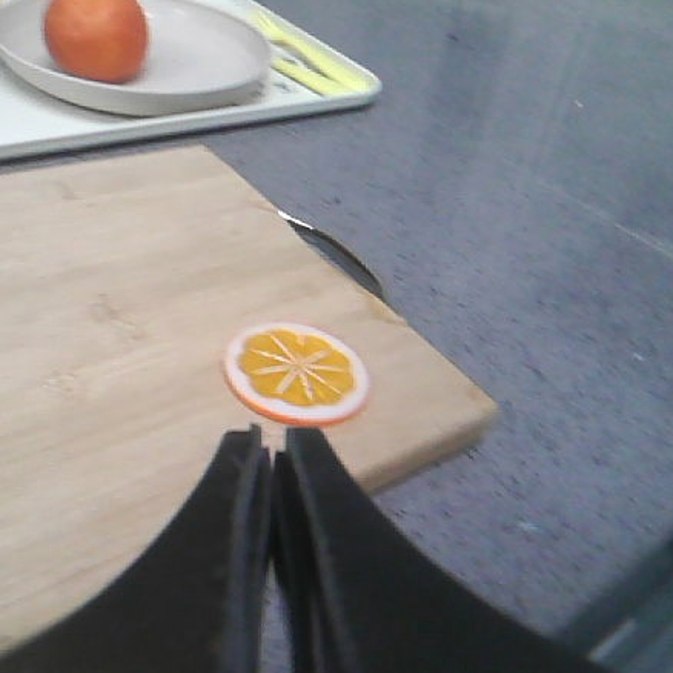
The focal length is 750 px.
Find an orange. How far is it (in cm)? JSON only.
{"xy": [94, 22], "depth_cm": 49.3}
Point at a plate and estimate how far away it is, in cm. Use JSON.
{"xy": [206, 60], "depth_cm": 60.5}
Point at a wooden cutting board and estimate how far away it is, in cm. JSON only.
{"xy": [5, 400], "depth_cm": 27.3}
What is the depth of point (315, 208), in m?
0.449
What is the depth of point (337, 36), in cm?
71.7
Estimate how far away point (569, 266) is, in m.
0.435
